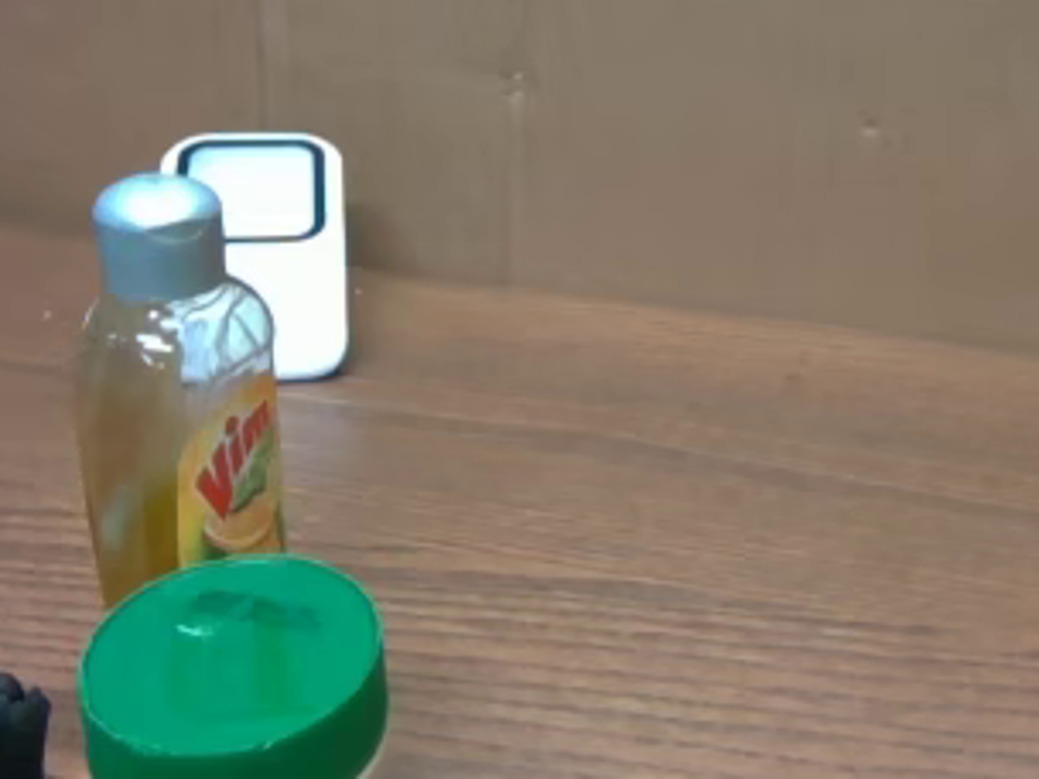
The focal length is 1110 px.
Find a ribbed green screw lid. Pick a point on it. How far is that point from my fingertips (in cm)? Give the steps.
Where the fingertips would meet: pixel (623, 737), depth: about 9.5 cm
Ribbed green screw lid: pixel (237, 654), depth: about 24.7 cm
Ahead = object depth - fingertip depth = 24.7 - 9.5 = 15.2 cm
Right of the fingertips: about -8.6 cm
Down from the fingertips: about 3.8 cm
Distance = sqrt(ahead^2 + right^2 + down^2) = sqrt(15.2^2 + (-8.6)^2 + 3.8^2) = 17.9 cm
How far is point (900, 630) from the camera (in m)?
0.398
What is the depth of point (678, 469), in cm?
48.6
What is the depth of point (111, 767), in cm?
22.7
